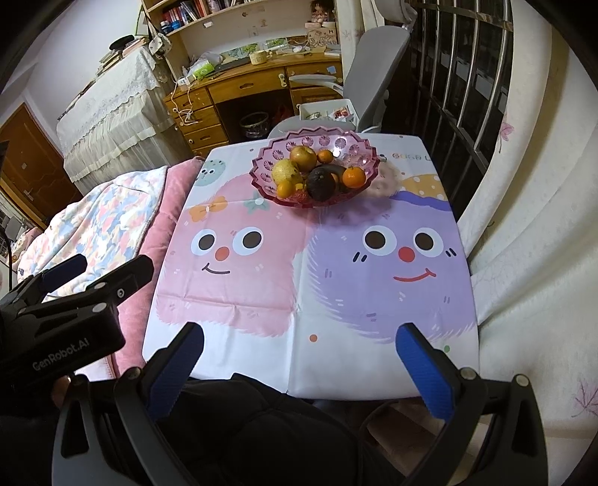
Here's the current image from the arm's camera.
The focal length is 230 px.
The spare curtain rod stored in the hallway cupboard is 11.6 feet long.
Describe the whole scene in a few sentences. A table with a cartoon-print cover stands in a lived-in room, with a bowl of fruit near its far edge. A bed is on the left, a cluttered desk and an office chair are behind, and curtains hang on the right beside a barred window. Black gripper parts with blue pads reach in from the bottom and left.
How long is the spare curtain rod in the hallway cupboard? The spare curtain rod is 11.6 feet long.
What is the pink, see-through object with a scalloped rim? A fruit bowl
Depth reading at pixel (127, 257)? Tell me briefly. 67.4 cm or so.
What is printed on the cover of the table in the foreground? It has two fuzzy cartoon characters with smiling faces, one pink and one purple.
